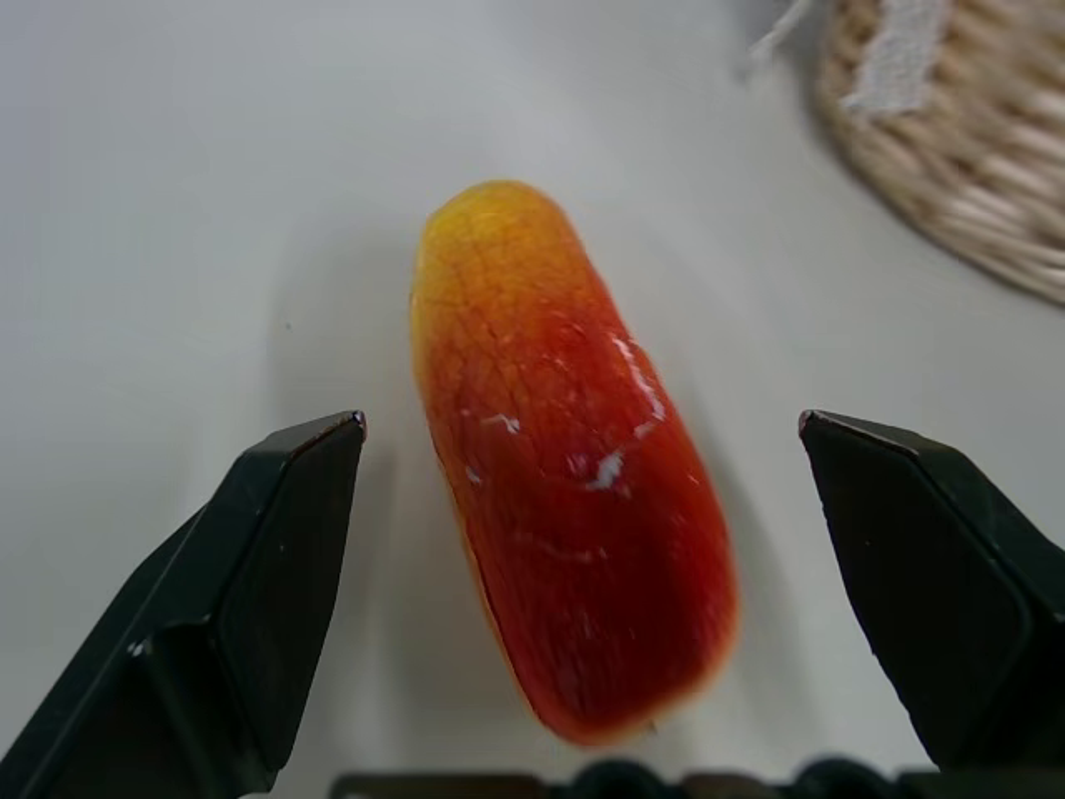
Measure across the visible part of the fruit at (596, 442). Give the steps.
True size ≈ 4.1 cm
Edges: (454, 496), (675, 414)
Size in pixels = √((675 - 454)² + (496 - 414)²) = 236 px
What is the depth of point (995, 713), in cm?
6.4
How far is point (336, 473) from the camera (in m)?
0.091
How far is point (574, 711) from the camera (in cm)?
9.7
